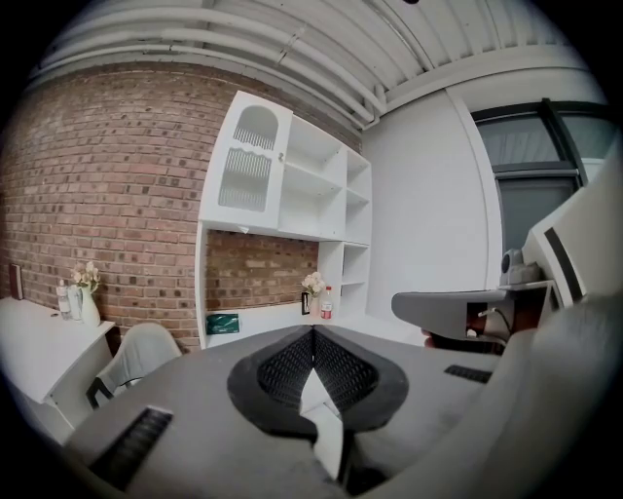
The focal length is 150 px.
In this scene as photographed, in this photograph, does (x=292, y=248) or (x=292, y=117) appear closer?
(x=292, y=117)

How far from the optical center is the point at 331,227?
92.1 centimetres

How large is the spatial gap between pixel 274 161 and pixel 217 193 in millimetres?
285

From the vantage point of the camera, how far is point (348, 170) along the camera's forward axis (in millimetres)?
1117

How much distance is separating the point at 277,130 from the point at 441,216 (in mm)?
1186

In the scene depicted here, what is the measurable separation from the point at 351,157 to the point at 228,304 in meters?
1.287

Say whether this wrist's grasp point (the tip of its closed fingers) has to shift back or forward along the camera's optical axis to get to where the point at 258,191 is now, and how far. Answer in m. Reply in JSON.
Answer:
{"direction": "forward", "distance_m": 0.444}

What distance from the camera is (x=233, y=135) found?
0.470 m

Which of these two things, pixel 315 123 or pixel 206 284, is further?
pixel 315 123

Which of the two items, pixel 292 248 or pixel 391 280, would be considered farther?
pixel 391 280

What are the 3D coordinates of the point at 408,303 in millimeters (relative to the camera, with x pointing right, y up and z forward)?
(92, -53, 120)

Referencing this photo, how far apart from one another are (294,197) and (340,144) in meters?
0.474

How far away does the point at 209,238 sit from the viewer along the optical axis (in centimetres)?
70.7

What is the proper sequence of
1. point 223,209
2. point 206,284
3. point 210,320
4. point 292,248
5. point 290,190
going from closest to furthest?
1. point 223,209
2. point 210,320
3. point 206,284
4. point 290,190
5. point 292,248

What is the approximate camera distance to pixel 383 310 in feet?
3.884

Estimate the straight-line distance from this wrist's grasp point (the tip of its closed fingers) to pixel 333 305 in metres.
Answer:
0.819

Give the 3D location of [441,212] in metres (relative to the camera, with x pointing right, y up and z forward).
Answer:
(0.945, 0.260, 0.846)

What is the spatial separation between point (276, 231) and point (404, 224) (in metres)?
1.040

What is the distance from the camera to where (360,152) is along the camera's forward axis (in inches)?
57.89

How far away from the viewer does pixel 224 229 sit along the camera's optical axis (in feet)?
2.211

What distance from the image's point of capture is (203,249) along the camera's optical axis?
0.603 metres

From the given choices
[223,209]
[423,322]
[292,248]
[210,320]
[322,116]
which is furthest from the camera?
[322,116]

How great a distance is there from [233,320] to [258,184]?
64.3 centimetres

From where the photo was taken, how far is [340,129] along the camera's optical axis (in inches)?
50.27

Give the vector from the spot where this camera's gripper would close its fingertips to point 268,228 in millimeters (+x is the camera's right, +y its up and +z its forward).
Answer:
(-190, 137, 480)

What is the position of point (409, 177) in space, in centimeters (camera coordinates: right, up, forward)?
(83.9, 61.0, 105.1)

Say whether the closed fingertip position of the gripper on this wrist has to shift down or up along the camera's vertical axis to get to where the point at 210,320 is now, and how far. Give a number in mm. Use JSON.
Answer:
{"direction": "down", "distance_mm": 294}
